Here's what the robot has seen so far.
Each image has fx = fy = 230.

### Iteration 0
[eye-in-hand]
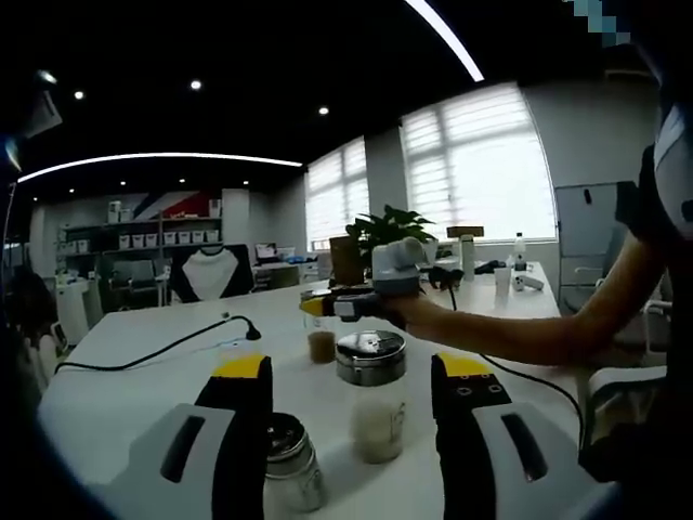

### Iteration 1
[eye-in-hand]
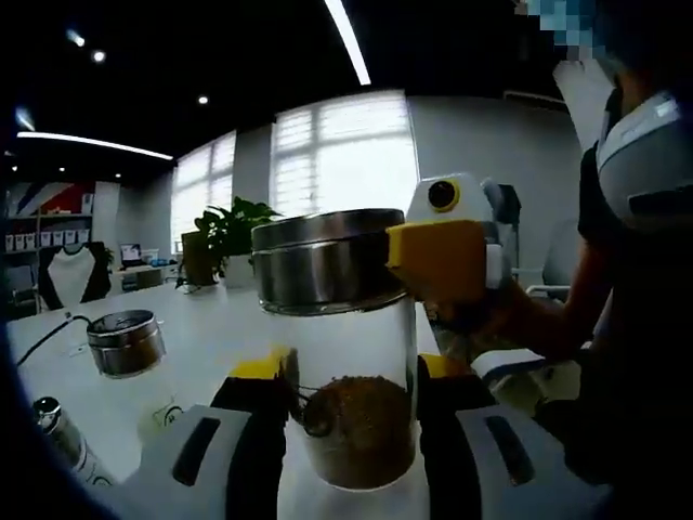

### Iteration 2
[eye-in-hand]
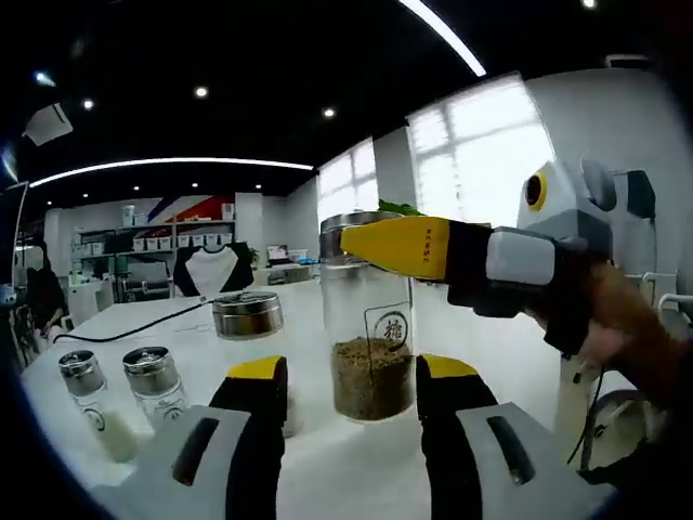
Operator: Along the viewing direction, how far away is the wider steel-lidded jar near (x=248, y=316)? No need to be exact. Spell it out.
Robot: Thirteen centimetres.
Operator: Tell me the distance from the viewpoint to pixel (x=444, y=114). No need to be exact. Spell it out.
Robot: Two hundred eighteen centimetres.
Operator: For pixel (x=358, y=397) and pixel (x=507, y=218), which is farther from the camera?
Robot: Pixel (x=507, y=218).
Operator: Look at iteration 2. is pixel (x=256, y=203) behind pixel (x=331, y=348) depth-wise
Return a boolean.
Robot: True
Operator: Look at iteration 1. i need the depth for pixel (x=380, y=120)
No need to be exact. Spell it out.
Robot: Two hundred twenty-one centimetres.
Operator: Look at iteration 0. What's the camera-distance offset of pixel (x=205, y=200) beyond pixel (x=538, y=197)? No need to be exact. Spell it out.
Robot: Two hundred sixty-six centimetres.
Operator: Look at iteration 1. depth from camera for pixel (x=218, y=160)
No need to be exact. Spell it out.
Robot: Two hundred seventy-five centimetres.
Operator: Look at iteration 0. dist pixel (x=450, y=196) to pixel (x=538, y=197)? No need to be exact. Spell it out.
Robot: One hundred centimetres.
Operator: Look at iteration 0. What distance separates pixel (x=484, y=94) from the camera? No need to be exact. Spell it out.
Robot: One hundred seventy-six centimetres.
